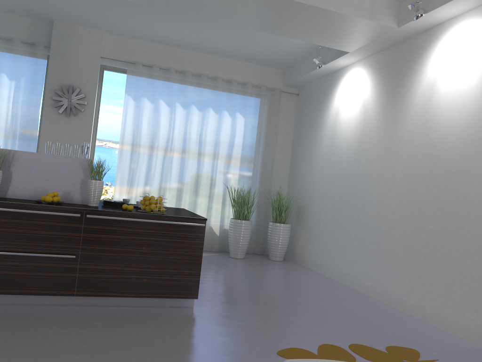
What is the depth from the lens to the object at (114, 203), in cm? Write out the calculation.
Edges: (102, 202), (123, 204)
Actual span across the view ≈ 22.5 cm
Apparent span = √((123 − 102)² + (204 − 202)²) = 21 px
Focal length ≈ 420 px
Distance = focal length × actual span ÷ apparent span = 420 × 22.5 ÷ 21 = 450.0 cm
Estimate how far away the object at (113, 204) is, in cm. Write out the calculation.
Edges: (102, 202), (123, 204)
Actual span across the view ≈ 22.4 cm
Apparent span = √((123 − 102)² + (204 − 202)²) = 21 px
Distance = focal length × actual span ÷ apparent span = 420 × 22.4 ÷ 21 = 448.0 cm
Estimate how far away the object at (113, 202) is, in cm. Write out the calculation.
Edges: (102, 201), (123, 204)
Actual span across the view ≈ 22.5 cm
Apparent span = √((123 − 102)² + (204 − 201)²) = 21 px
Distance = focal length × actual span ÷ apparent span = 420 × 22.5 ÷ 21 = 450.0 cm
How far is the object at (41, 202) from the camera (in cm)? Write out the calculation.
Edges: (35, 201), (64, 203)
Actual span across the view ≈ 26.2 cm
Apparent span = √((64 − 35)² + (203 − 201)²) = 29 px
Distance = focal length × actual span ÷ apparent span = 420 × 26.2 ÷ 29 = 379.4 cm
